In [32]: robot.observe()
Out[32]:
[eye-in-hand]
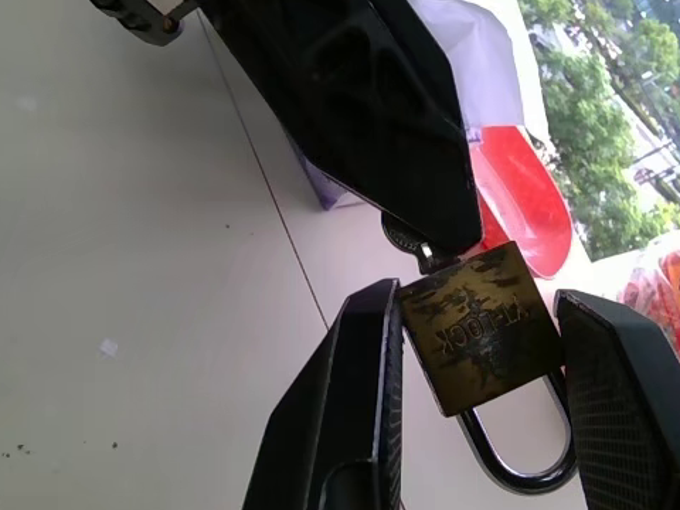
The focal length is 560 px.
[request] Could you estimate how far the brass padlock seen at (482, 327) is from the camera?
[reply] 10.0 centimeters
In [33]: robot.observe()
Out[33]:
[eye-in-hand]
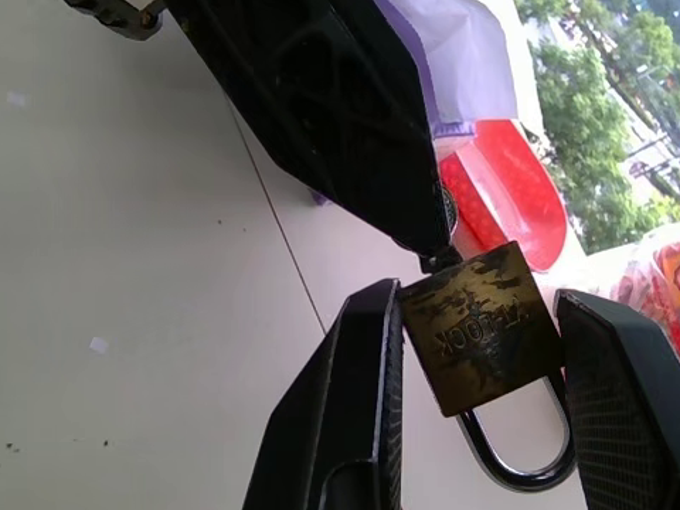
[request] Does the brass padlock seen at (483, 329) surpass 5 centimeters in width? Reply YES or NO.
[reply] NO
